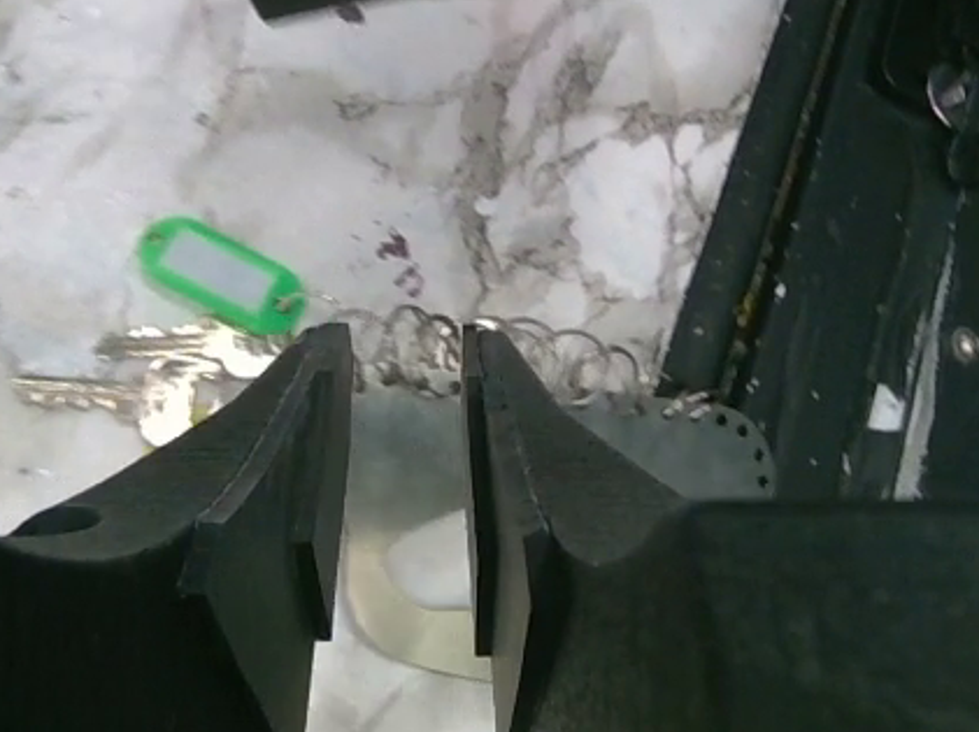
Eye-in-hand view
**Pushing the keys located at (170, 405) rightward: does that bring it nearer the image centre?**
Yes

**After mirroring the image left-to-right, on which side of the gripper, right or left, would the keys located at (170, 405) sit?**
Right

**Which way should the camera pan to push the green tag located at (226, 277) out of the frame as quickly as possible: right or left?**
Right

